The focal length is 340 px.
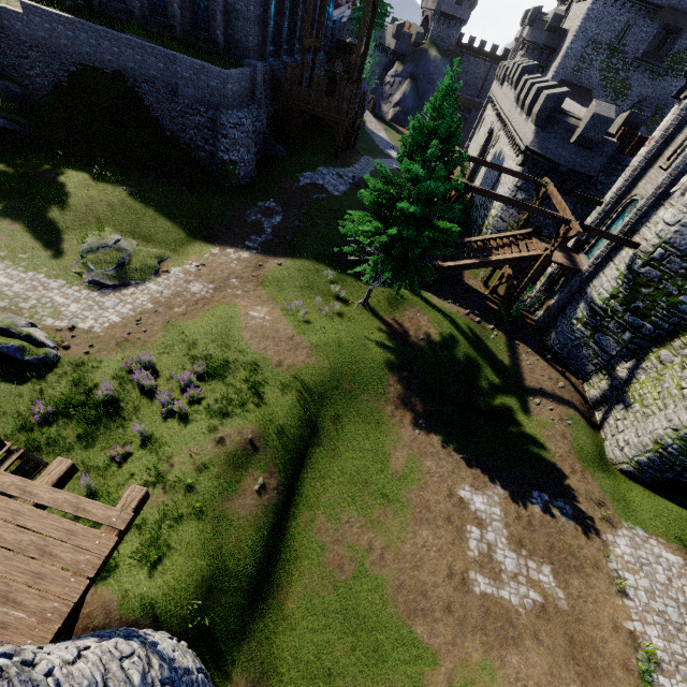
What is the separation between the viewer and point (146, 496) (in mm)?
5801

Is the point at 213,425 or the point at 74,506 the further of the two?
the point at 213,425

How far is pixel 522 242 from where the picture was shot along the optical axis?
70.4 feet

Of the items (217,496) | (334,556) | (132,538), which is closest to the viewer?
(132,538)

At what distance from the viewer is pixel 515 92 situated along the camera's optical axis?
1215 inches

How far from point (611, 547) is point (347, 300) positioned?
52.1 feet

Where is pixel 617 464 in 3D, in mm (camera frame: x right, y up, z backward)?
(12862, -5663, -16109)

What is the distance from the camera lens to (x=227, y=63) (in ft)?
73.9

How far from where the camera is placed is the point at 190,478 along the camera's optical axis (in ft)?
35.3

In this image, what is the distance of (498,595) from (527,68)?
41.3 metres

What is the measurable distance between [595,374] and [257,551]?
19891 millimetres

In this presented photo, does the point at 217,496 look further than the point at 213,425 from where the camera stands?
No

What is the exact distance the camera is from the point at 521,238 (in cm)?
2178

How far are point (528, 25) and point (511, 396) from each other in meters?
57.5

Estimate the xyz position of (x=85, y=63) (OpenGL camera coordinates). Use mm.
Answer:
(-16746, 18138, -22281)

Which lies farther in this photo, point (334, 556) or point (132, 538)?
point (334, 556)

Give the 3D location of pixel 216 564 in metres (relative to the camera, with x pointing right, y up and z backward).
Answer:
(-3.48, -6.04, -9.41)

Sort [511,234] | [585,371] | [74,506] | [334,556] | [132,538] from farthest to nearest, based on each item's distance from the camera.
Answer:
[511,234] > [585,371] > [334,556] > [132,538] > [74,506]

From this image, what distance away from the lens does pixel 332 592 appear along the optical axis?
10.7 metres

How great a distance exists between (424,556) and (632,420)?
41.5 feet

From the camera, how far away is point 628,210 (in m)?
18.9

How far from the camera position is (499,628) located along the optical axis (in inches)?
419

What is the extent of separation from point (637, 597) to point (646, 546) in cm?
230
